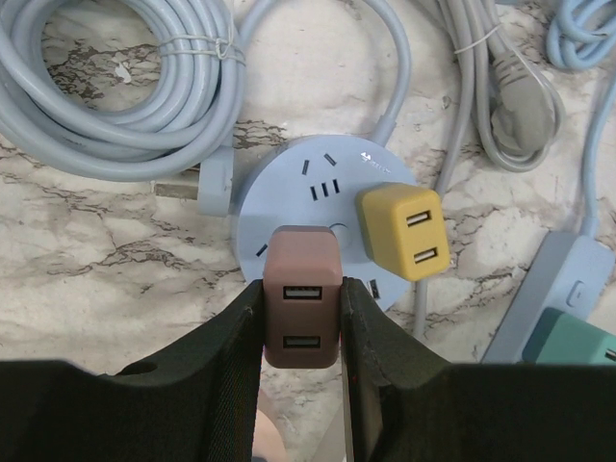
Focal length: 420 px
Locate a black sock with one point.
There isn't a black sock in this view.
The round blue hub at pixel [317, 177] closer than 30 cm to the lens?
yes
